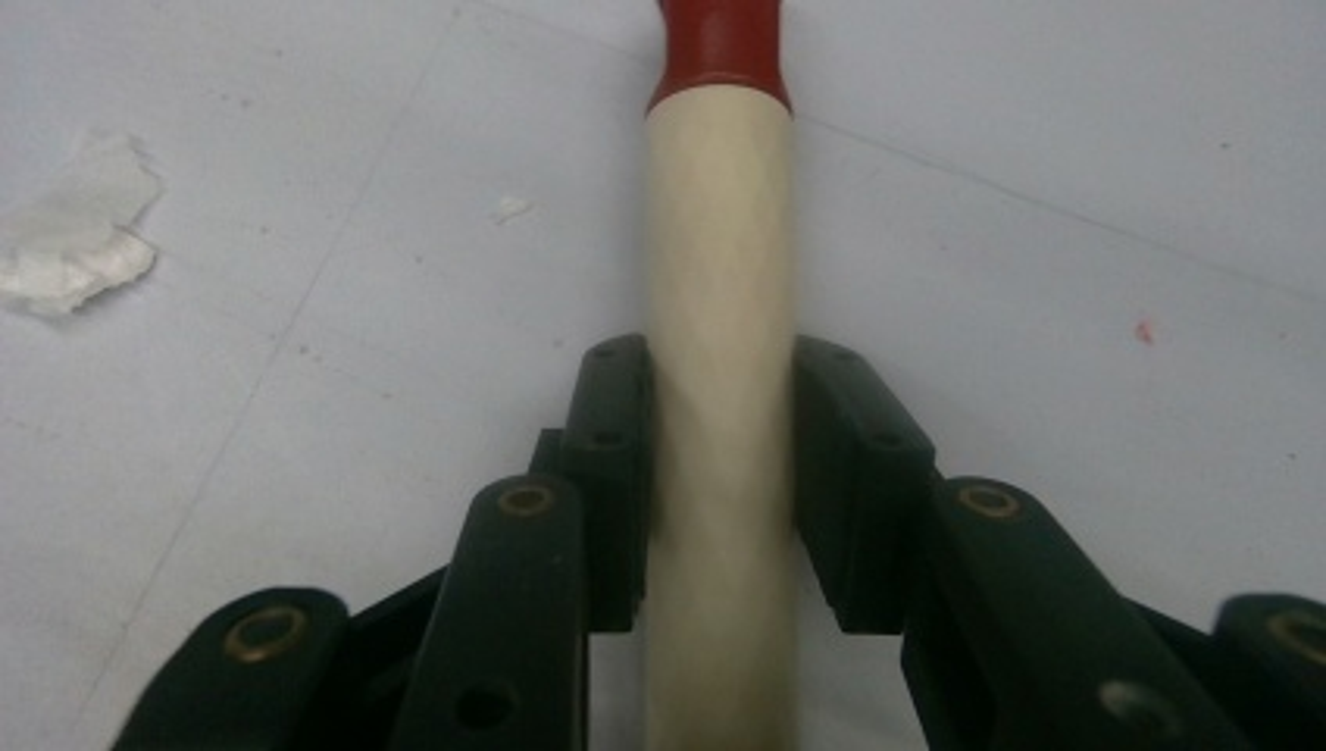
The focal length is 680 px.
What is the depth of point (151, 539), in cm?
10.6
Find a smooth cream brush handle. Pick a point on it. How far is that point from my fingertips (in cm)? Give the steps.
Where the fingertips would meet: at (715, 414), depth: about 11.2 cm
Smooth cream brush handle: at (720, 314), depth: about 8.7 cm
Ahead = object depth - fingertip depth = 8.7 - 11.2 = -2.5 cm
Right of the fingertips: about -0.1 cm
Down from the fingertips: about -1.4 cm
Total distance = sqrt(ahead^2 + right^2 + down^2) = sqrt((-2.5)^2 + (-0.1)^2 + (-1.4)^2) = 2.9 cm
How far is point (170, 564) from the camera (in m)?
0.105
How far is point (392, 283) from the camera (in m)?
0.116
